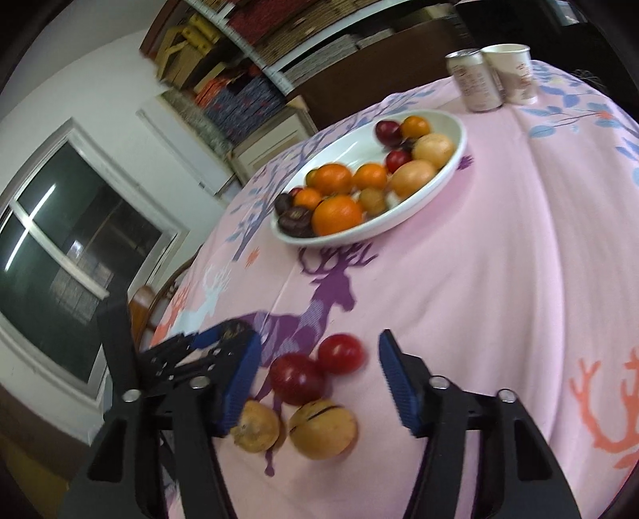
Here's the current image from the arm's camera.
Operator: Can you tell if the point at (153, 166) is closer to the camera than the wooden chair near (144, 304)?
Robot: no
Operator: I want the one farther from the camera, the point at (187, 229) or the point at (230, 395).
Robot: It would be the point at (187, 229).
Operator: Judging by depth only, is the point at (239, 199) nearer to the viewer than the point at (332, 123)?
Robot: yes
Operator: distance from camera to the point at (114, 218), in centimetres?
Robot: That's 118.4 centimeters.
